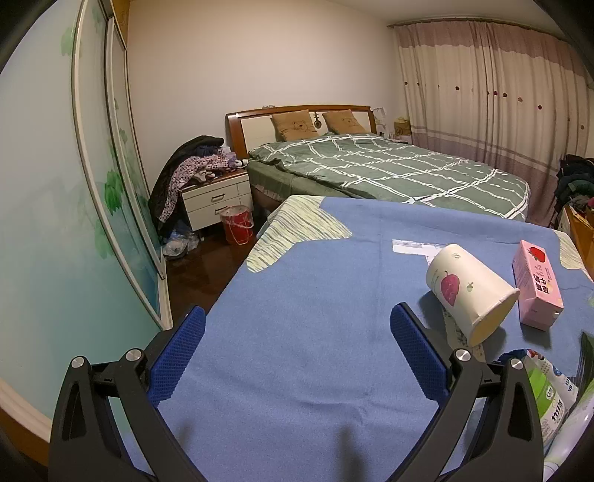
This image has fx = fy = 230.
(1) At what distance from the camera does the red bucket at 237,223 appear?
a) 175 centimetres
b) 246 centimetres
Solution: a) 175 centimetres
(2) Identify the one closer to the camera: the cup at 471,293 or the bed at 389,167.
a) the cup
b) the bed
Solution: a) the cup
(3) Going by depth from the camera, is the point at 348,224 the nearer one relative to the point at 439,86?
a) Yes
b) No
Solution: a) Yes
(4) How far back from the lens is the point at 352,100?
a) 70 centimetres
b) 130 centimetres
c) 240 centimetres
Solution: c) 240 centimetres
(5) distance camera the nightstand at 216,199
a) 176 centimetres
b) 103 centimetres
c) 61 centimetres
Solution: a) 176 centimetres
